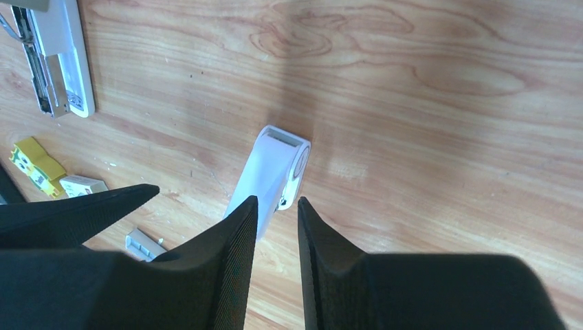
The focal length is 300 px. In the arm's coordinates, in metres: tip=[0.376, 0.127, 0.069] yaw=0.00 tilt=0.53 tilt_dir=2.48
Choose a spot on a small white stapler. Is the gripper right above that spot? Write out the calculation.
Small white stapler: at (49, 32)
Going straight down, the gripper lands at: (302, 170)
Gap right in the image ≈ -0.180 m
Gap up in the image ≈ 0.066 m
Image right, in the arm's axes = (cos(yaw), sin(yaw)) = (cos(0.00), sin(0.00)) = (1.000, 0.000)
Image up, in the arm's axes = (-sin(yaw), cos(yaw)) = (0.000, 1.000)
Move = gap right · image right + gap up · image up = -0.180 · (1.000, 0.000) + 0.066 · (0.000, 1.000) = (-0.180, 0.066) m
New position = tip + move = (0.376, 0.127) + (-0.180, 0.066) = (0.196, 0.193) m
Distance to move = √((-0.180)² + 0.066²) = 0.192 m
Lined up (within 0.02 m)? 0.192 ≥ 0.02, so no
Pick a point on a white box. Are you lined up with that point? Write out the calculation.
White box: at (80, 185)
Going straight down, the gripper lands at: (302, 170)
Gap right in the image ≈ -0.257 m
Gap up in the image ≈ -0.091 m
Image right, in the arm's axes = (cos(yaw), sin(yaw)) = (cos(0.00), sin(0.00)) = (1.000, 0.000)
Image up, in the arm's axes = (-sin(yaw), cos(yaw)) = (0.000, 1.000)
Move = gap right · image right + gap up · image up = -0.257 · (1.000, 0.000) + (-0.091) · (0.000, 1.000) = (-0.257, -0.091) m
New position = tip + move = (0.376, 0.127) + (-0.257, -0.091) = (0.119, 0.036) m
Distance to move = √((-0.257)² + (-0.091)²) = 0.273 m
Lined up (within 0.02 m)? 0.273 ≥ 0.02, so no
